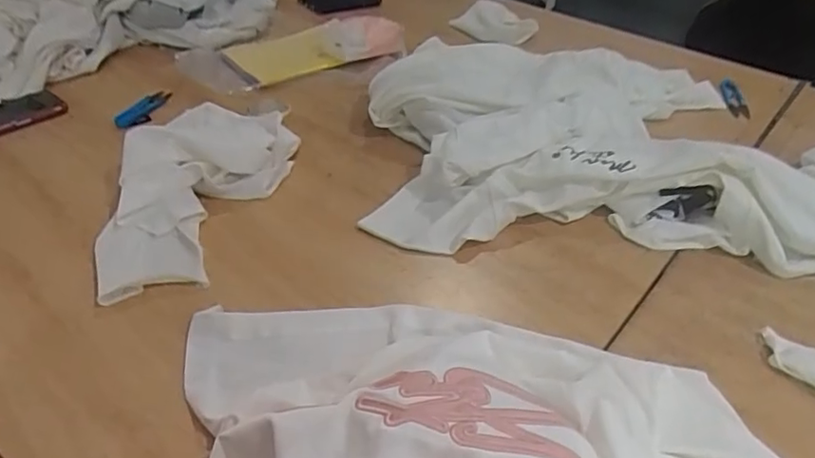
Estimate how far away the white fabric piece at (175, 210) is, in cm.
66.4
